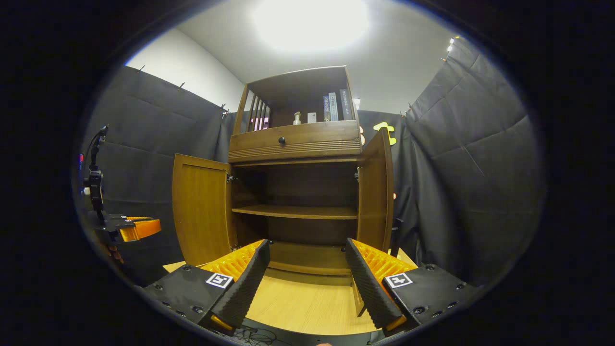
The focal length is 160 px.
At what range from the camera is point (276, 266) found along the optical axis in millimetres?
569

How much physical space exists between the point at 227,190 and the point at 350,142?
553 mm

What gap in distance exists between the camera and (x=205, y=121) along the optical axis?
1.106 meters

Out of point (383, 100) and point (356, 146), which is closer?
point (356, 146)

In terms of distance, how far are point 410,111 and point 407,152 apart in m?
0.476

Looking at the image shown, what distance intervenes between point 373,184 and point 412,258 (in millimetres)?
1170

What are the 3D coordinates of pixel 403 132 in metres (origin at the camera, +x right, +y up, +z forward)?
(0.942, 0.494, 1.280)

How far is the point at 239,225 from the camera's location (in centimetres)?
67.5

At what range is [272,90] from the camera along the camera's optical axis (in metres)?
0.835

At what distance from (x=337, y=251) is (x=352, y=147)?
62.4cm

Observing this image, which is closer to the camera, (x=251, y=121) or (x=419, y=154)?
(x=251, y=121)

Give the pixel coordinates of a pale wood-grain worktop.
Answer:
(307, 308)

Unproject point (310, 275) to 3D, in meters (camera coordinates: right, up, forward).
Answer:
(0.008, -0.552, 0.620)

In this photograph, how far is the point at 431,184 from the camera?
2.785 feet

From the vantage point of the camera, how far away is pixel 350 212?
588 mm

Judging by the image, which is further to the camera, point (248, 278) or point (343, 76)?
point (343, 76)

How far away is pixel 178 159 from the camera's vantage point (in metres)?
0.384

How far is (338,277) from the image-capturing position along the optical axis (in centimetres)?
59.0
